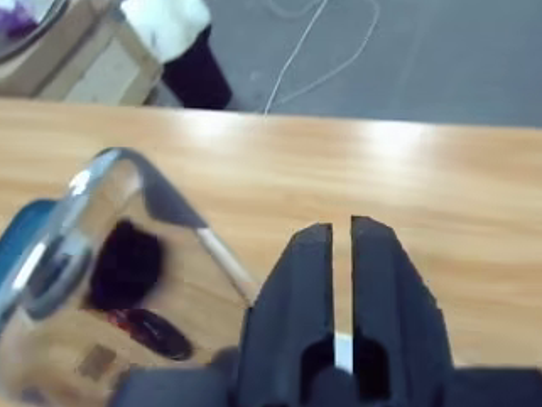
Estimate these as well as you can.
point (240, 164) camera range: 0.61 meters
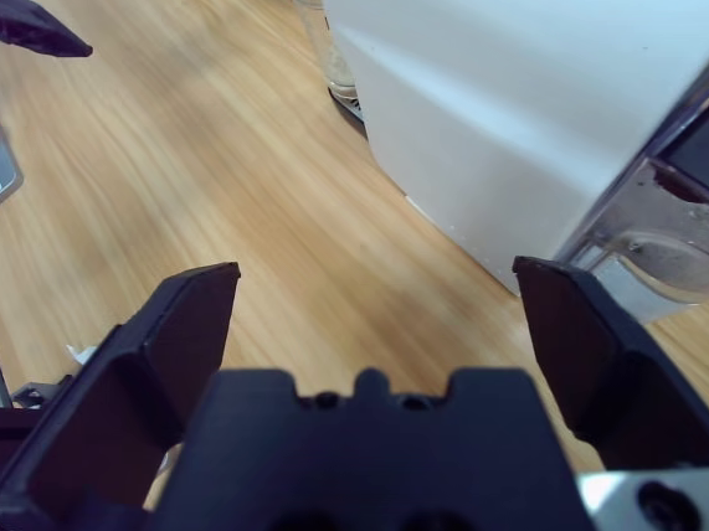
point (438, 13) camera range: 0.15 meters
